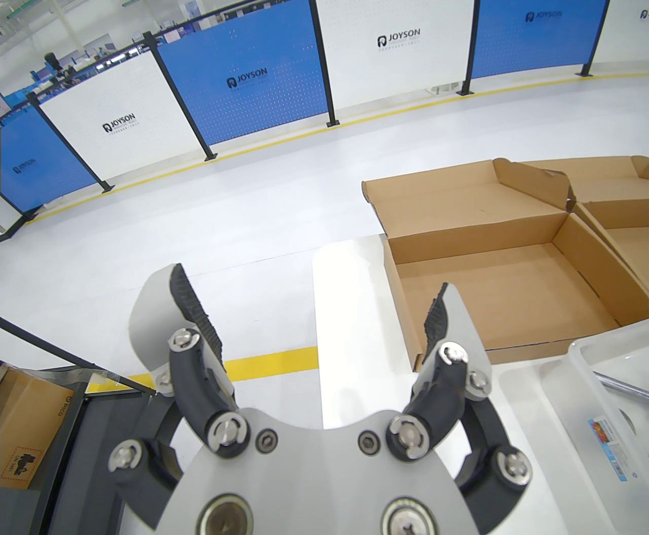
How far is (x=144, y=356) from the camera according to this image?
0.281 ft

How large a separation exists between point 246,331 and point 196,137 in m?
2.61

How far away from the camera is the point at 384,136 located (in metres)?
2.27

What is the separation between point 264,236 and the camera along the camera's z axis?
1.69m

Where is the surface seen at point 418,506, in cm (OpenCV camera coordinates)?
(2.2, 5.1, 5.0)

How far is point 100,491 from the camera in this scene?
0.64 meters

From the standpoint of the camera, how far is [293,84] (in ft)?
7.97

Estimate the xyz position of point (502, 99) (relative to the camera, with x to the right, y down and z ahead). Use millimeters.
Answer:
(1851, -1731, 2246)

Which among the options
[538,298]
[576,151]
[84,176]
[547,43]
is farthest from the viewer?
[84,176]

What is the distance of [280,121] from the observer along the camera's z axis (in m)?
2.71

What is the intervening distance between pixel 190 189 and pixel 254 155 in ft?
2.63

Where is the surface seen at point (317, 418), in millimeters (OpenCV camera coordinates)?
(5, 561, 929)

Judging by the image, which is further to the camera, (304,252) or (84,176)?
(84,176)

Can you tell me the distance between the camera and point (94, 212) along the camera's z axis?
8.314ft

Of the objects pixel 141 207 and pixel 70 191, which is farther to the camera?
pixel 70 191

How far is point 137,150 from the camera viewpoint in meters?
2.69

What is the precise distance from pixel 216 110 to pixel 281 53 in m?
0.90

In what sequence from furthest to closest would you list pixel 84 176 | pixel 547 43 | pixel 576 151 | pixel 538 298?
pixel 84 176 → pixel 547 43 → pixel 576 151 → pixel 538 298

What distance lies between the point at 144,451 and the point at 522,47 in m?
3.68

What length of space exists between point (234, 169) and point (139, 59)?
52.39 inches

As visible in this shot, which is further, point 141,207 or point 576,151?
point 141,207

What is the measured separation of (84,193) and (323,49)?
3.23 meters

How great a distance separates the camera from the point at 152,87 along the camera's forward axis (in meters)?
2.32
